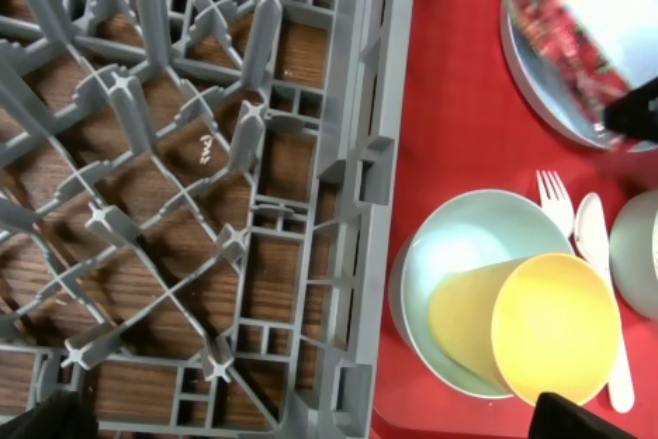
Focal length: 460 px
Should the end effector go left or right so it's aligned with the red tray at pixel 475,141? right
Should the end effector go left or right so it's aligned with the white utensil handle at pixel 623,400? right
Project the fingertip-to-white utensil handle at pixel 623,400 vector onto the approach axis: how long is it, in cm? Just the number. 17.5
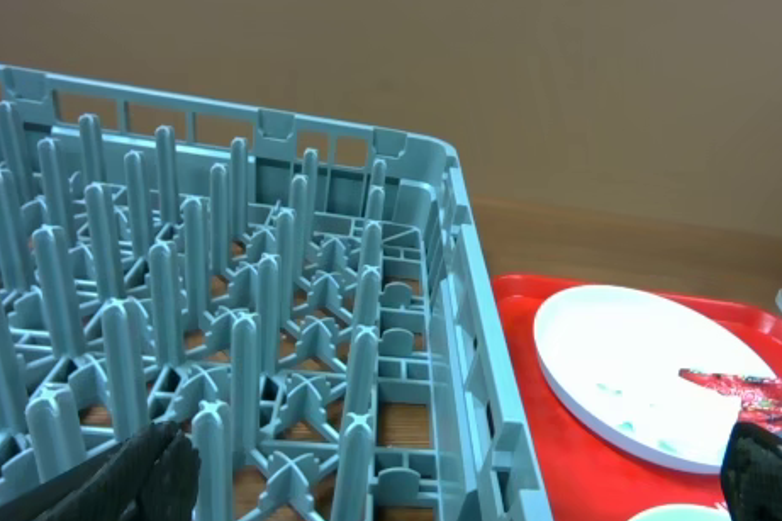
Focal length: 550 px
Should the end effector go left or right so it's aligned with the red tray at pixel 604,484? right
Should the end effector go left or right so it's aligned with the plate at pixel 620,336? right
Project the fingertip-to-red tray vector onto the approach axis: how long is it, in cm? Just the number. 15.4
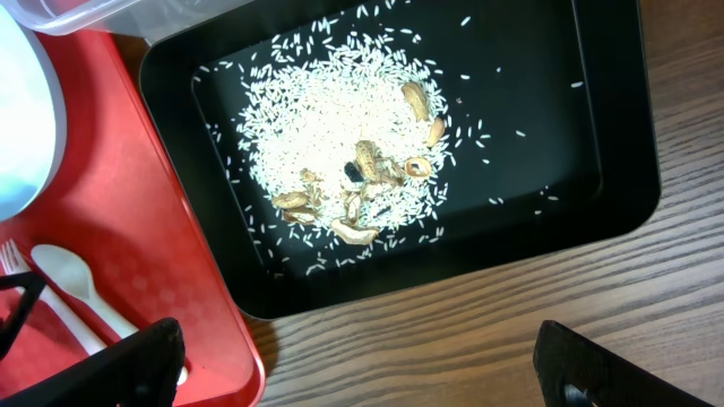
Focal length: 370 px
Should the end effector go left or right so it's aligned with the black tray at pixel 559,43? right
Should the end effector go left or right so it's aligned with the red tray at pixel 111,209? left
Project the fingertip-to-black tray at pixel 559,43 vector onto the approach axis: how long is it, in cm? Just the number. 17.1
